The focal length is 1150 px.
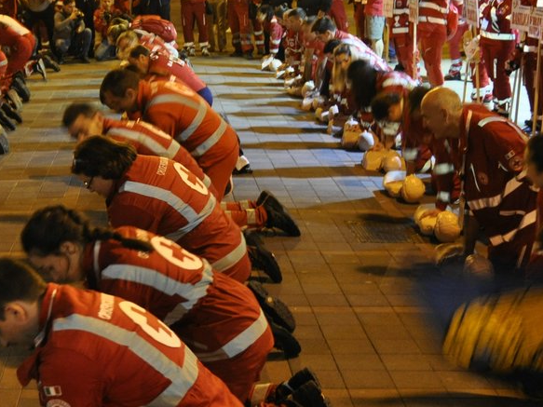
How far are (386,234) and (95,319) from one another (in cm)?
598

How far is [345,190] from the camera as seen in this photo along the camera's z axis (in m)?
11.0

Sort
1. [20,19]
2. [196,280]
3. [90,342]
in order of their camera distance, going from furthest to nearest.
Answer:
[20,19], [196,280], [90,342]

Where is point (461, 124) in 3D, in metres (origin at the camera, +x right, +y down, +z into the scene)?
(1.25, -0.52, 7.81)

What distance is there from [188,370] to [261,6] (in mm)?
19040

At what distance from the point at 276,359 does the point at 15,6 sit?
57.4 feet

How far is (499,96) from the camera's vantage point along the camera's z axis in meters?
14.7

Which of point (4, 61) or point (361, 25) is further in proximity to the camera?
point (361, 25)

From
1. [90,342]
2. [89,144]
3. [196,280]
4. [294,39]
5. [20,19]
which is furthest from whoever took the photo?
[20,19]

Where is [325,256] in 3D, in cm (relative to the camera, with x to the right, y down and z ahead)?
(40, 40, 871)

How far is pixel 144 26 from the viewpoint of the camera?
15061 millimetres

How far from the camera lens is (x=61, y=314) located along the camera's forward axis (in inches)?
140

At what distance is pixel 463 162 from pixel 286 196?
3.08 m

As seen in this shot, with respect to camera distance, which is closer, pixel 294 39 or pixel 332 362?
pixel 332 362

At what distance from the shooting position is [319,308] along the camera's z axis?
7.48 metres

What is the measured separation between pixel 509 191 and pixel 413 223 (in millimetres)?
2262

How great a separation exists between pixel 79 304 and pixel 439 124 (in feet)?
15.0

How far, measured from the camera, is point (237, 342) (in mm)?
5088

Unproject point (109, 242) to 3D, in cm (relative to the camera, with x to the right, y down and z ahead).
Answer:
(-65, 16, 457)

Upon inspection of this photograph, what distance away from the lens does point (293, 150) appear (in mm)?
12994

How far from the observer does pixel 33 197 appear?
424 inches

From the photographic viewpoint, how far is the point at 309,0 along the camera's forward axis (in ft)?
63.8

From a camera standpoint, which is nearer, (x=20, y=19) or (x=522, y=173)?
(x=522, y=173)
